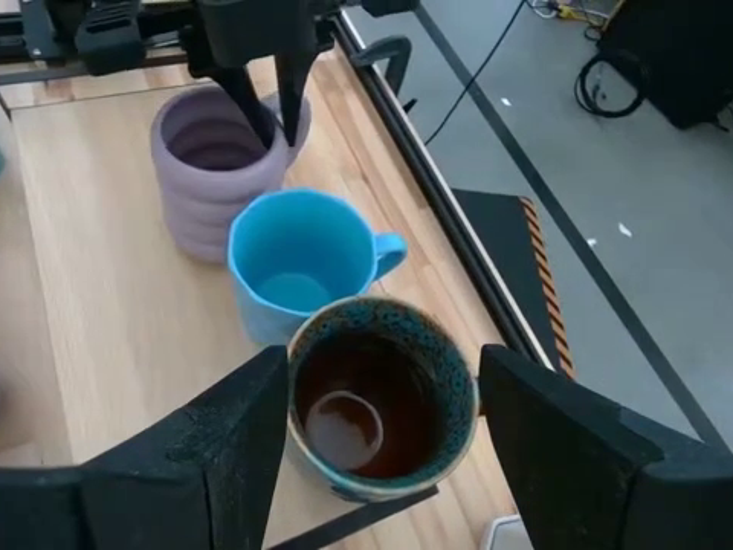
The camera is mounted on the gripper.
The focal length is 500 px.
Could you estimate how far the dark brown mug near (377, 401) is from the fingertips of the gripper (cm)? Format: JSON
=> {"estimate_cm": 23.3}
